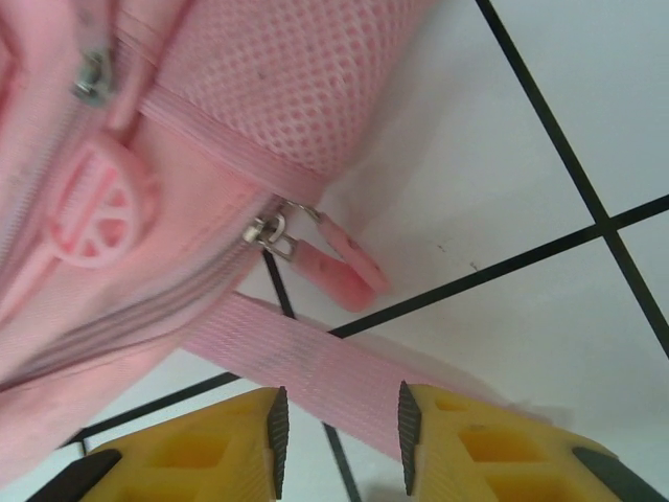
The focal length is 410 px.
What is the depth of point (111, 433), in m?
0.158
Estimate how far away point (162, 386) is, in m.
0.153
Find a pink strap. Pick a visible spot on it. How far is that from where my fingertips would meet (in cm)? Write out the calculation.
Where the fingertips would meet: pixel (343, 407), depth: about 9.3 cm
Pink strap: pixel (347, 386), depth: about 13.4 cm
Forward = object depth - fingertip depth = 13.4 - 9.3 = 4.1 cm
Right of the fingertips: about 0.2 cm
Down from the fingertips: about 0.8 cm
Straight-line distance = sqrt(forward^2 + right^2 + down^2) = sqrt(4.1^2 + 0.2^2 + 0.8^2) = 4.2 cm
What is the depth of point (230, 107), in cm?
10.4
